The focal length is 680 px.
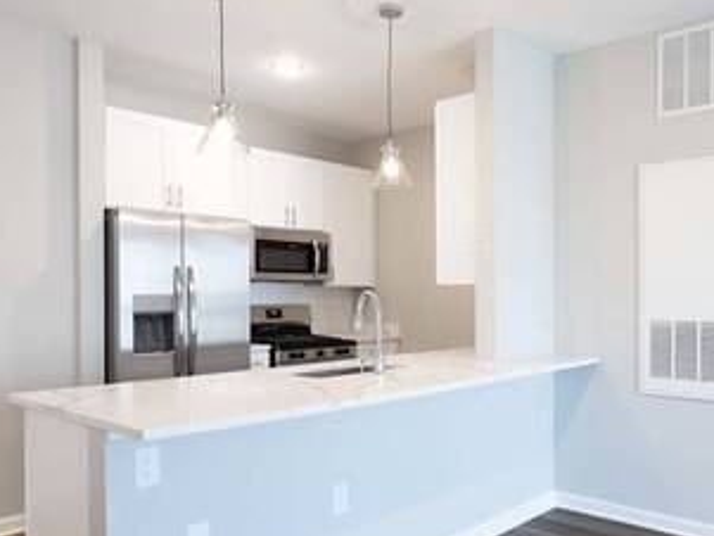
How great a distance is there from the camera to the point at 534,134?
376 cm

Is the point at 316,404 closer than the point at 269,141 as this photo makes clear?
Yes

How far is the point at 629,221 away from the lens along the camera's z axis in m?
3.50

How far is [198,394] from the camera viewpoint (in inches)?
97.2

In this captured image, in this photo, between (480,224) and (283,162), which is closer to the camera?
(480,224)

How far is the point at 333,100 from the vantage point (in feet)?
16.5

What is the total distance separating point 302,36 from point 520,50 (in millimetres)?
1177

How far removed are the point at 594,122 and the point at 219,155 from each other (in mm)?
2449

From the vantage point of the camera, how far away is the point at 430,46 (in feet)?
12.6

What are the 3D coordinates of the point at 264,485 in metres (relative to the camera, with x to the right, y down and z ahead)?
(-0.32, 0.80, 2.55)

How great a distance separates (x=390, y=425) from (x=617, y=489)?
149 cm

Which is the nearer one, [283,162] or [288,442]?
[288,442]

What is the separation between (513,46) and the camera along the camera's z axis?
3627 mm

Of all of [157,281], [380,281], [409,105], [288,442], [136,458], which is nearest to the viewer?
[136,458]

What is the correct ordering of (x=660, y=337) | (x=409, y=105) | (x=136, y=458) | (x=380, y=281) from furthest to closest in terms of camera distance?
(x=380, y=281) > (x=409, y=105) > (x=660, y=337) > (x=136, y=458)

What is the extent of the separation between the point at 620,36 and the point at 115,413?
305 centimetres

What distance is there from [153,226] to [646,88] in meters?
2.86

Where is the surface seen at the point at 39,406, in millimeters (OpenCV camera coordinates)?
(-1012, 460, 2413)

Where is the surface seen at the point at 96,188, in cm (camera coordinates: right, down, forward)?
(-141, -43, 411)

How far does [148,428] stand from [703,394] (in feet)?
8.61

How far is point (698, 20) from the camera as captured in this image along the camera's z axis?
3241 millimetres

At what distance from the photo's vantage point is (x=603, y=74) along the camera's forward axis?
3.65m

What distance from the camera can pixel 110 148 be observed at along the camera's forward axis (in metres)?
4.34
